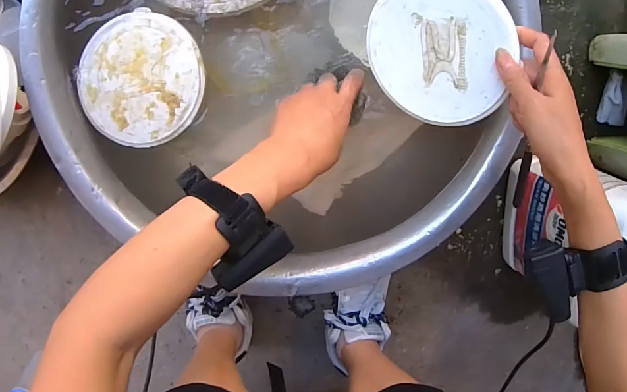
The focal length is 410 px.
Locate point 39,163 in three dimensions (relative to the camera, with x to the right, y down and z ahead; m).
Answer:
(-0.399, -0.046, 0.492)

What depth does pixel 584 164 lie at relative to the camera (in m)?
0.26

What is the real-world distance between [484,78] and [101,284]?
0.34 m

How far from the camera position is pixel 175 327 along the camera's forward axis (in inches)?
24.40

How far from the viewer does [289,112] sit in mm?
364

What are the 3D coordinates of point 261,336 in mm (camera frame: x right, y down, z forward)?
(-83, 228, 624)

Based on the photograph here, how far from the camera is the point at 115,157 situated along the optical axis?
1.359 feet

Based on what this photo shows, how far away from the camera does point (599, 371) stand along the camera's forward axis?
261mm

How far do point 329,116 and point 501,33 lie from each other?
6.87 inches

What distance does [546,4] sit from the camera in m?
0.51

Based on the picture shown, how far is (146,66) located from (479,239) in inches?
21.22

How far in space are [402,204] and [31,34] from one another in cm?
47.6

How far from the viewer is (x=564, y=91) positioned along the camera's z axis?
0.27 meters

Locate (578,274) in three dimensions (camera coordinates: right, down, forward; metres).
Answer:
(0.221, 0.065, 0.279)

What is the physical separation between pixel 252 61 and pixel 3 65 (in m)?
0.27

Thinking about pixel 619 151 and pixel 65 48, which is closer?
pixel 65 48

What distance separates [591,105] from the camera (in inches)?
22.08

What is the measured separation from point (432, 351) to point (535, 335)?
0.733ft

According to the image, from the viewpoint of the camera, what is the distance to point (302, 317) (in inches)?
24.53
